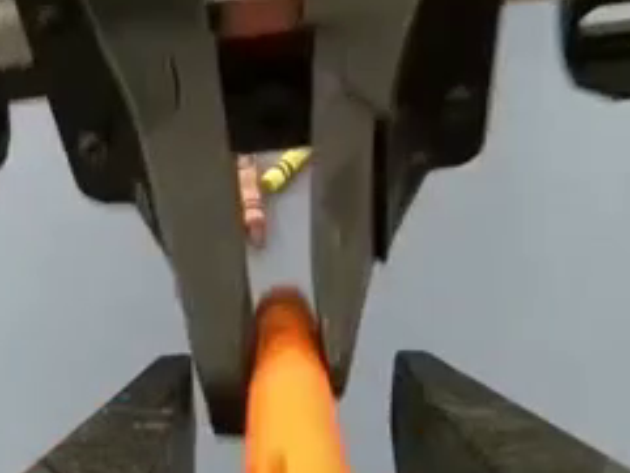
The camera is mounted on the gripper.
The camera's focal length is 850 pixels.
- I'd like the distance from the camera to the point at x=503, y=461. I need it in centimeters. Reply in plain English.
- The camera sees the point at x=503, y=461 at a depth of 7.8 cm.
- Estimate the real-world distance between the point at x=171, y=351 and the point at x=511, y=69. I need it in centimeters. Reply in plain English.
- Taking depth into account, the point at x=171, y=351 and the point at x=511, y=69 are 21.5 cm apart.
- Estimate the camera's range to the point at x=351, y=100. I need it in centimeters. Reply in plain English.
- Looking through the camera, the point at x=351, y=100 is about 11.7 cm away.
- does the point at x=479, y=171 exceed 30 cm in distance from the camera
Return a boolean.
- true
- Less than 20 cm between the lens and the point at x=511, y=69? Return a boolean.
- false
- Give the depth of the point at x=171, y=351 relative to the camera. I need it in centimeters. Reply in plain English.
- In this image, the depth of the point at x=171, y=351 is roughly 32.9 cm.
